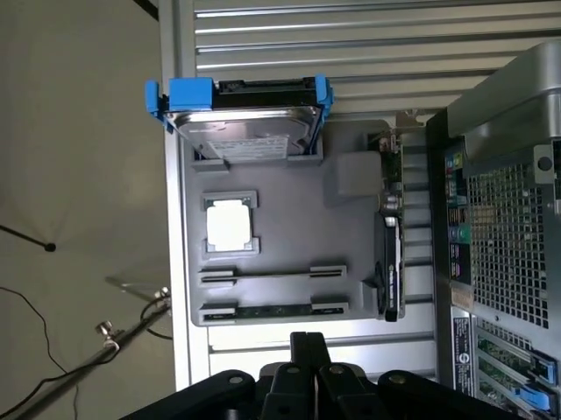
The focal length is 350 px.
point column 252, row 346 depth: 364 millimetres
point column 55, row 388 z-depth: 375 millimetres
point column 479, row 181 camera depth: 292 millimetres
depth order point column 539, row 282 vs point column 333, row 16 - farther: point column 333, row 16
